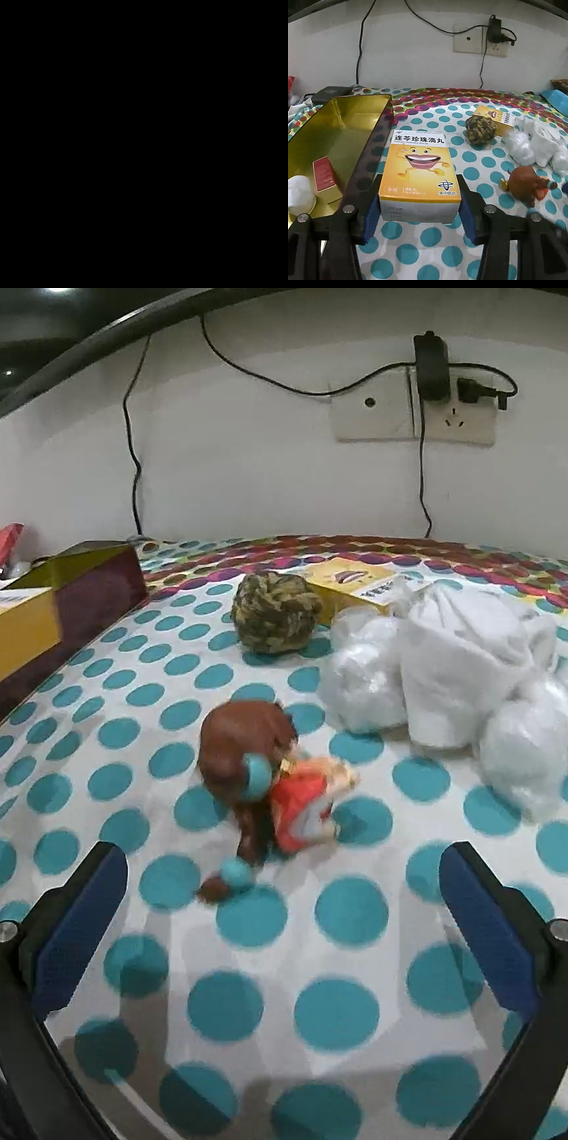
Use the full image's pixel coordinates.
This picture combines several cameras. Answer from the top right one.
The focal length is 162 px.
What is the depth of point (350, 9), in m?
0.348
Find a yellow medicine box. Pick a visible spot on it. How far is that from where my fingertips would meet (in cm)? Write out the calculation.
Where the fingertips would meet: at (418, 176), depth ≈ 13.1 cm
Yellow medicine box: at (420, 171), depth ≈ 11.3 cm
Ahead = object depth - fingertip depth = 11.3 - 13.1 = -1.8 cm
Right of the fingertips ≈ 0.1 cm
Down from the fingertips ≈ -0.8 cm
Distance = √(ahead² + right² + down²) = √((-1.8)² + 0.1² + (-0.8)²) = 2.0 cm
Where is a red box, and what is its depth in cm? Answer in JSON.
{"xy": [324, 176], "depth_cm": 18.2}
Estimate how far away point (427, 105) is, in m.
0.401
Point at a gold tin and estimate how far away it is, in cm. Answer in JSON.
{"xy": [322, 142], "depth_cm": 29.4}
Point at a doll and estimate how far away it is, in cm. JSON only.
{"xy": [527, 184], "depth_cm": 16.4}
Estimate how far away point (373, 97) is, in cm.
33.4
